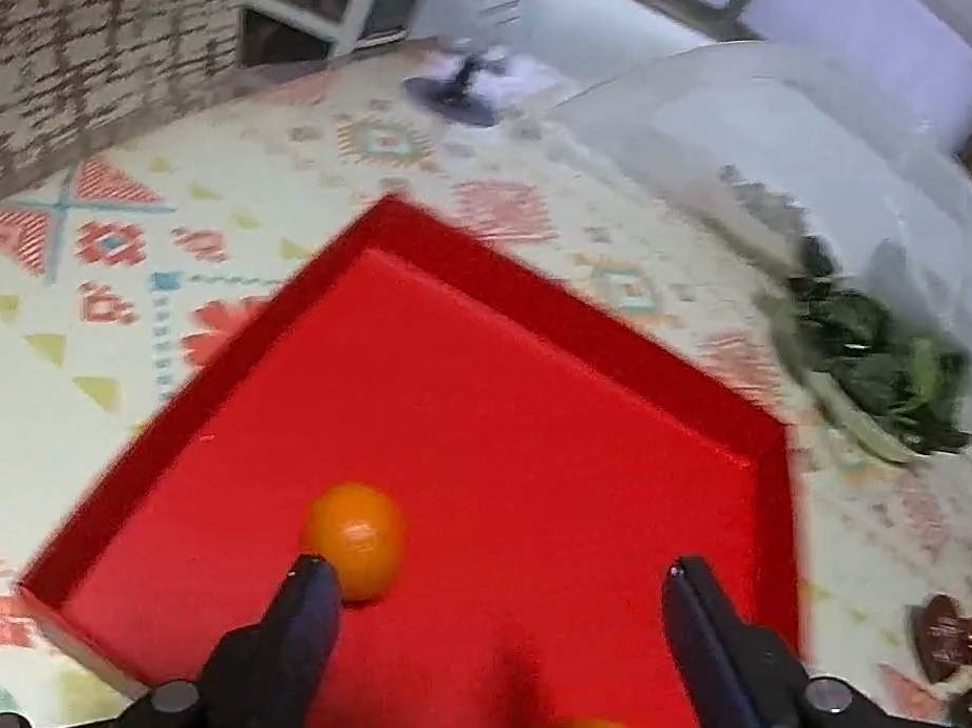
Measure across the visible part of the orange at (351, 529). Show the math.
Actual size ~ 3.0 cm
Edge pixels: (322, 493), (391, 580)
Apparent size = sqrt((391 - 322)**2 + (580 - 493)**2) = 111 px
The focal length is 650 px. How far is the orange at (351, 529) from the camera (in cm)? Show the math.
Distance = focal length * actual size / apparent size = 650 * 3.0 / 111 = 17.6 cm
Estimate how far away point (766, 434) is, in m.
0.304
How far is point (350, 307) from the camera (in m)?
0.265
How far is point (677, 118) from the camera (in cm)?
48.7
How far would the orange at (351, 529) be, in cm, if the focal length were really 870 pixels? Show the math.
Distance = focal length * actual size / apparent size = 870 * 3.0 / 111 = 23.5 cm
